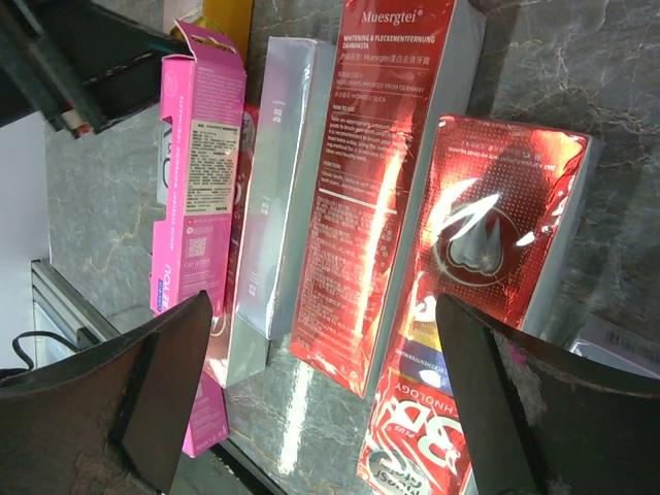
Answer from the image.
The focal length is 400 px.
* **the spot at pixel (267, 255)/the dark red cartons at (382, 186) closer to camera:** dark red cartons at (382, 186)
* **farther object (the spot at pixel (396, 322) | the spot at pixel (44, 353)):** spot at pixel (44, 353)
* **closer one (the spot at pixel (81, 278), the spot at pixel (385, 260)):** spot at pixel (385, 260)
* **the spot at pixel (364, 468) distance from viewpoint (m):** 0.220
* **the spot at pixel (310, 321) distance to camera (m):** 0.227
* **line length the dark red cartons at (382, 186) to the spot at pixel (310, 321) (m):** 0.088
